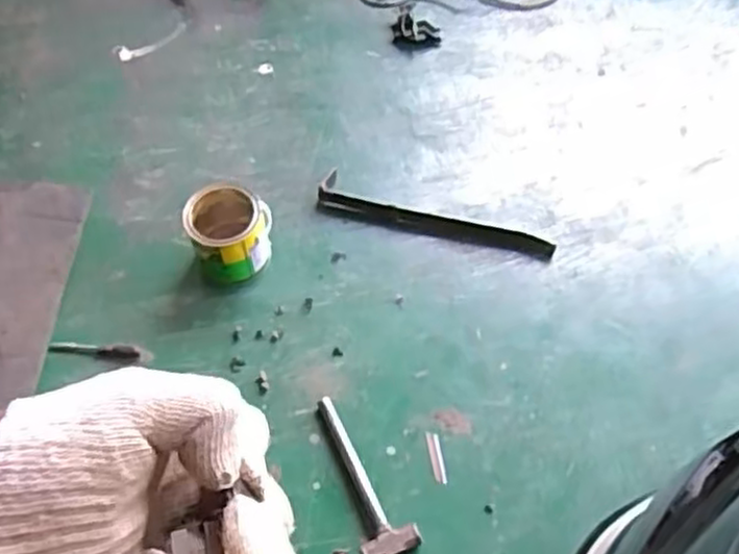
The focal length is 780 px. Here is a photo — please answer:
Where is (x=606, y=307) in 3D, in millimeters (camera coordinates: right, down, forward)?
(486, 63, 1630)

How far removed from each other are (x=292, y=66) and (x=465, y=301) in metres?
0.80

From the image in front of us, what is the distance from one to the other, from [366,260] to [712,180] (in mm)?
831

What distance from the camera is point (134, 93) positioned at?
6.392 feet

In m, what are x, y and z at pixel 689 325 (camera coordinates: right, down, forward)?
(0.643, 0.098, 1.604)

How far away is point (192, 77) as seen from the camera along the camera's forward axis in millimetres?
1934

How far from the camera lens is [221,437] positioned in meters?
0.30

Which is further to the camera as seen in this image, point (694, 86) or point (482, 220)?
point (694, 86)

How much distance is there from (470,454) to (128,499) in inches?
48.28

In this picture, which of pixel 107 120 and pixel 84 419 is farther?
pixel 107 120

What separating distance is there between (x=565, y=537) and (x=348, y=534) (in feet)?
1.24

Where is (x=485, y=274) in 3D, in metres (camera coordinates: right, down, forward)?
(0.245, -0.006, 1.673)

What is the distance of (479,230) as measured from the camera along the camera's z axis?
172.1 centimetres

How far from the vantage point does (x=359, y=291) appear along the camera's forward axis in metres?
1.66

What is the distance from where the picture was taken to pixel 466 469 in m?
1.45

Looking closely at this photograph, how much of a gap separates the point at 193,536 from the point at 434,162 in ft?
5.21

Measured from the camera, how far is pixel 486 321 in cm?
162.7

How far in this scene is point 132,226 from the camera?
1746mm

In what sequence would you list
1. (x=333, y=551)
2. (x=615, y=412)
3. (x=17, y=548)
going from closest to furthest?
1. (x=17, y=548)
2. (x=333, y=551)
3. (x=615, y=412)

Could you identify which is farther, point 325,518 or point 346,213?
point 346,213

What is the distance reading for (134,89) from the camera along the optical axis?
1950 mm

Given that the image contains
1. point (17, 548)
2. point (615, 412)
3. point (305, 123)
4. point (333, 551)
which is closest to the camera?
point (17, 548)

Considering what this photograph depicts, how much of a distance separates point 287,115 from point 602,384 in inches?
38.15
